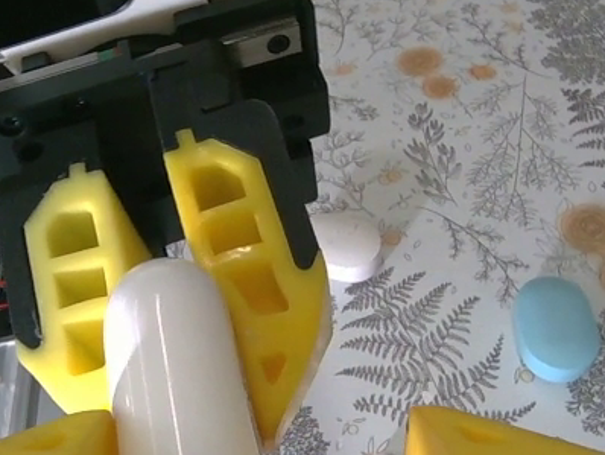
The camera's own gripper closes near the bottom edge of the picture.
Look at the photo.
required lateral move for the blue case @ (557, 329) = right
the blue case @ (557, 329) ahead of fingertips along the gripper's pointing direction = 19.6 cm
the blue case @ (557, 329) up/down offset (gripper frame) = down 12.5 cm
